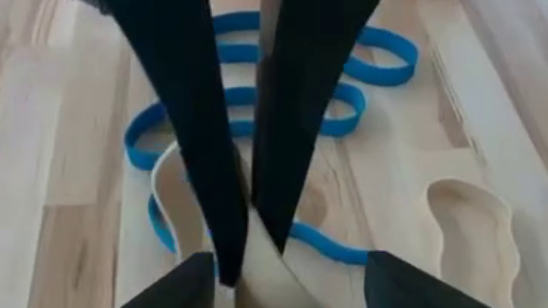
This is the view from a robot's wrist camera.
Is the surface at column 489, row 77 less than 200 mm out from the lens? No.
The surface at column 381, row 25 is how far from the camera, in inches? 15.1 in.
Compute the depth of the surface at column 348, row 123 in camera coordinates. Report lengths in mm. 307 mm.
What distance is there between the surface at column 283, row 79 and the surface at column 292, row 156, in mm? 16 mm.
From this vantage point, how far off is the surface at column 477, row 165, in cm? 30.8 cm.
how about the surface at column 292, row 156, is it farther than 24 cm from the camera No.
